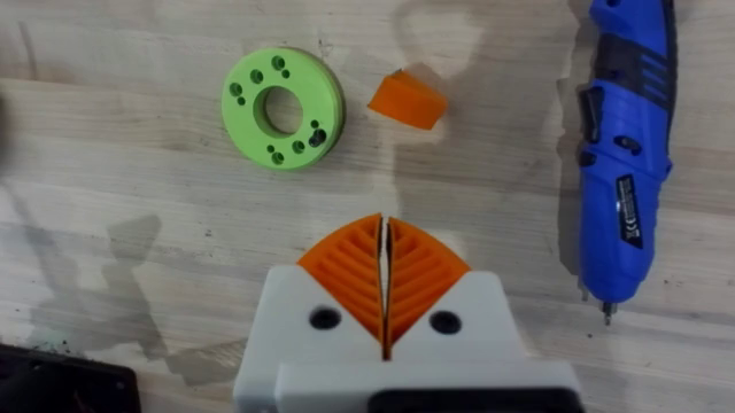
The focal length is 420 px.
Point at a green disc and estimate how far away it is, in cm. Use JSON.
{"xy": [271, 68], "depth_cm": 29.3}
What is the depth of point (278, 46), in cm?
30.6
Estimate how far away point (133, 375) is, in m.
0.435
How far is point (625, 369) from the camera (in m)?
0.359
